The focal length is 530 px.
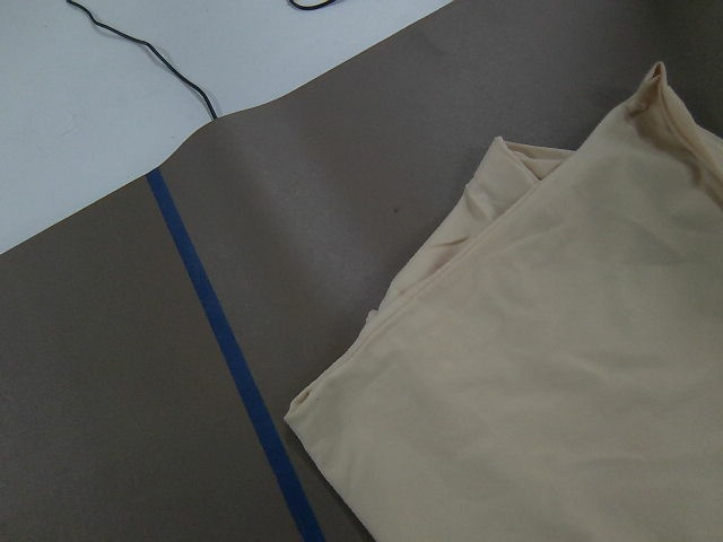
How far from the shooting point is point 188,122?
1.636 feet

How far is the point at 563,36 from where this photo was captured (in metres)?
0.33

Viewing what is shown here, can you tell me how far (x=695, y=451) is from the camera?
0.774 ft

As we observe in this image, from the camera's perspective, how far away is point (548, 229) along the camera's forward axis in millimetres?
285

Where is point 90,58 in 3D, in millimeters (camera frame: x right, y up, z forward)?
(-288, 229, 556)

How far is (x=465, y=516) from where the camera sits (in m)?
0.24

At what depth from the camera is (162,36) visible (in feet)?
1.80

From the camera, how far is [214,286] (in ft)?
1.01

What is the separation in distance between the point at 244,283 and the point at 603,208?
8.08 inches

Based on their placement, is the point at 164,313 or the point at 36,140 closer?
the point at 164,313

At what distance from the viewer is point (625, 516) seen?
231 millimetres

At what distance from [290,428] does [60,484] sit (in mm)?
131

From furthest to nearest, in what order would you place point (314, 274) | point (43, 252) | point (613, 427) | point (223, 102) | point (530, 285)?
point (223, 102)
point (43, 252)
point (314, 274)
point (530, 285)
point (613, 427)

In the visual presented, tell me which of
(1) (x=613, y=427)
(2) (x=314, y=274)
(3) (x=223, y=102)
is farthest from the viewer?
(3) (x=223, y=102)

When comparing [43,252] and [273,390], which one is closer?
[273,390]

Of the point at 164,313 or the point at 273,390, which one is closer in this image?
the point at 273,390

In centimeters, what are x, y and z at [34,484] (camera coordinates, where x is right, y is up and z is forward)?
(-17.8, -11.5, 28.4)

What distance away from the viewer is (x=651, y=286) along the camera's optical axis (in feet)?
0.87

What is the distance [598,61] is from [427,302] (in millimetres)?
186

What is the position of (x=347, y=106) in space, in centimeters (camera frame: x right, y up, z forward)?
(-1.0, 10.9, 34.1)

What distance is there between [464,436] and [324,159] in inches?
7.20

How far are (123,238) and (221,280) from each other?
0.253 ft

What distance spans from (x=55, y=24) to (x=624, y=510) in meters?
0.70
